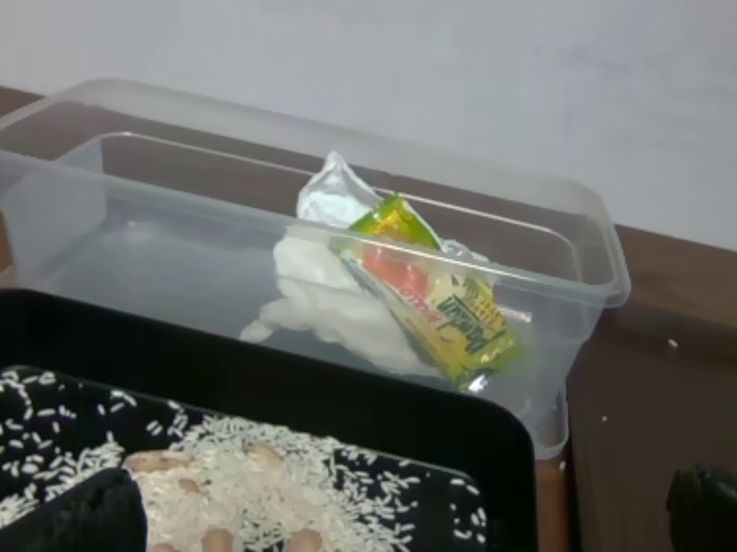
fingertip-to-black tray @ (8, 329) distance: 29 centimeters
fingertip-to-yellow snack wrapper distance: 20 centimeters
